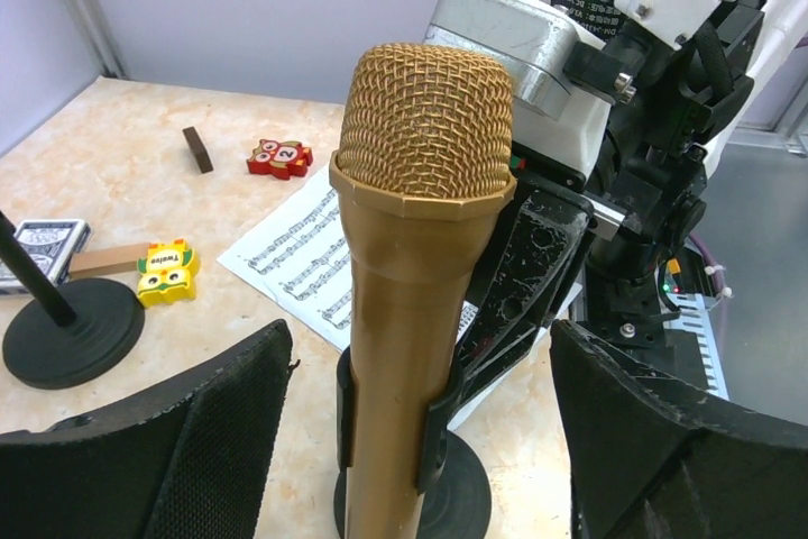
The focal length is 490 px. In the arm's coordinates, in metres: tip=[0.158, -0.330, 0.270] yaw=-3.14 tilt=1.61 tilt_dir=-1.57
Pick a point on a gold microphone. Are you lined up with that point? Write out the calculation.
Gold microphone: at (421, 176)
Going straight down, the gripper lands at: (420, 332)
Error right in the picture ≈ 0.000 m
Error up in the picture ≈ 0.004 m
Picture right, in the arm's axes = (cos(yaw), sin(yaw)) = (cos(-3.14), sin(-3.14)) = (-1.000, -0.002)
Picture up, in the arm's axes = (-sin(yaw), cos(yaw)) = (0.002, -1.000)
Move = error right × picture right + error up × picture up = 0.000 × (-1.000, -0.002) + 0.004 × (0.002, -1.000) = (0.000, -0.004) m
New position = tip + move = (0.158, -0.330) + (0.000, -0.004) = (0.158, -0.334) m
Distance to move = √(0.000² + (-0.004)²) = 0.004 m
Lined up (within 0.02 m)? 0.004 < 0.02, so yes
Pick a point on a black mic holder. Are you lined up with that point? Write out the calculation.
Black mic holder: at (74, 331)
Going straight down, the gripper lands at: (420, 332)
Error right in the picture ≈ -0.308 m
Error up in the picture ≈ 0.156 m
Picture right, in the arm's axes = (cos(yaw), sin(yaw)) = (cos(-3.14), sin(-3.14)) = (-1.000, -0.002)
Picture up, in the arm's axes = (-sin(yaw), cos(yaw)) = (0.002, -1.000)
Move = error right × picture right + error up × picture up = -0.308 × (-1.000, -0.002) + 0.156 × (0.002, -1.000) = (0.308, -0.155) m
New position = tip + move = (0.158, -0.330) + (0.308, -0.155) = (0.466, -0.485) m
Distance to move = √(0.308² + (-0.155)²) = 0.345 m
Lined up (within 0.02 m)? 0.345 ≥ 0.02, so no
